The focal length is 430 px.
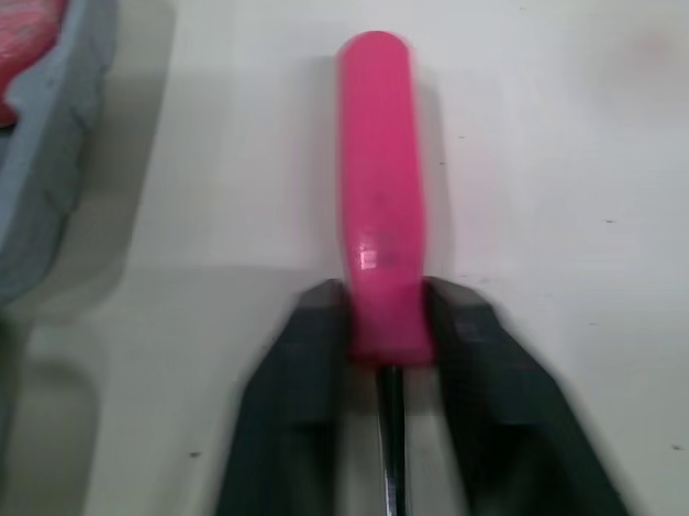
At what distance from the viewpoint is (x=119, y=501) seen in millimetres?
88

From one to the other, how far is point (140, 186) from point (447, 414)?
9.8 cm

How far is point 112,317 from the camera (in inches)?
4.07

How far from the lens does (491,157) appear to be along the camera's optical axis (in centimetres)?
12.4

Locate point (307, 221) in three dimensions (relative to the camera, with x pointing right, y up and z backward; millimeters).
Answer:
(-10, 10, -115)

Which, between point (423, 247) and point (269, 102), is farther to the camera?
point (269, 102)

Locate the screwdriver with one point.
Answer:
(374,159)

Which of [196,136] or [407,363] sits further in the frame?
[196,136]

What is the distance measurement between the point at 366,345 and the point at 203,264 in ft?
0.159

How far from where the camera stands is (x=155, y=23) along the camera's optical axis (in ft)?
0.466

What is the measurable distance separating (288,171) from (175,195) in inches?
1.25

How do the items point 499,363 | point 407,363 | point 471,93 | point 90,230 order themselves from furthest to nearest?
point 471,93
point 90,230
point 407,363
point 499,363

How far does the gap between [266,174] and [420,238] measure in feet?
0.162

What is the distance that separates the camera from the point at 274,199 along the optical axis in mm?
117

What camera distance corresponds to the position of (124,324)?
103 millimetres

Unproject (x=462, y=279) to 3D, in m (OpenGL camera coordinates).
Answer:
(0.030, -0.006, -0.111)

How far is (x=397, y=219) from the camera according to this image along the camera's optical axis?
96mm

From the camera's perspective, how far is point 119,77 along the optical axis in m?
0.133
